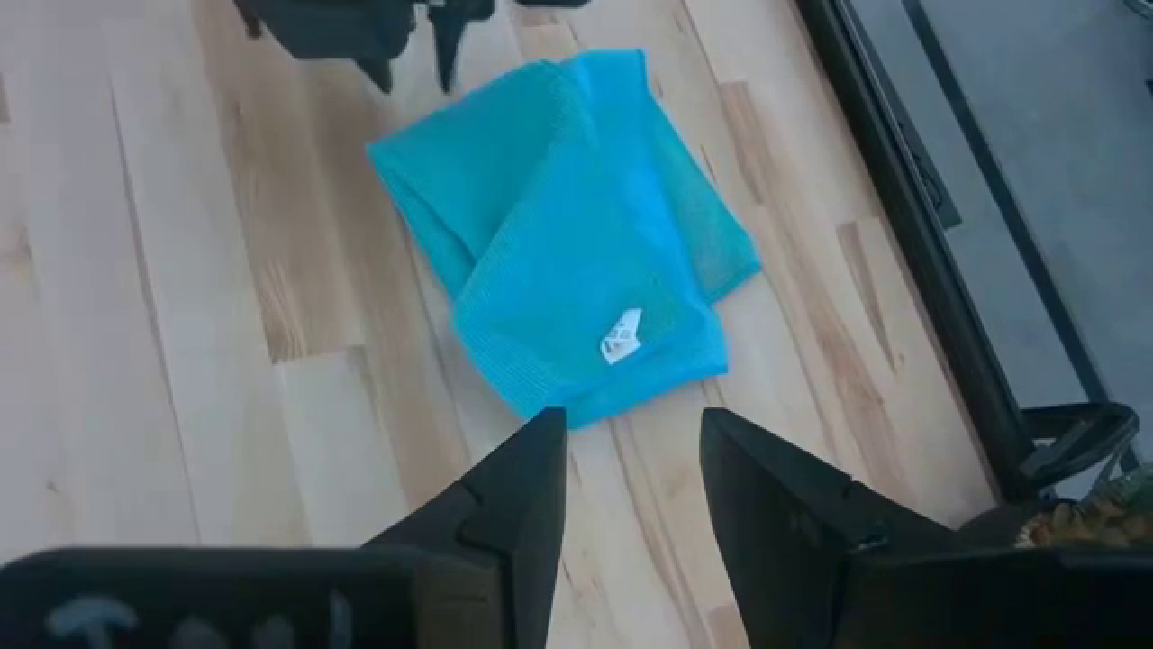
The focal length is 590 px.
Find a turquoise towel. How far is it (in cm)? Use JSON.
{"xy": [579, 233], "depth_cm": 33.1}
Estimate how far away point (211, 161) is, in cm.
29.8
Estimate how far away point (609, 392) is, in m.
0.315
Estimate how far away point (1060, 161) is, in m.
1.818
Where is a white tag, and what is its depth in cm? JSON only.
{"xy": [618, 345], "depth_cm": 32.2}
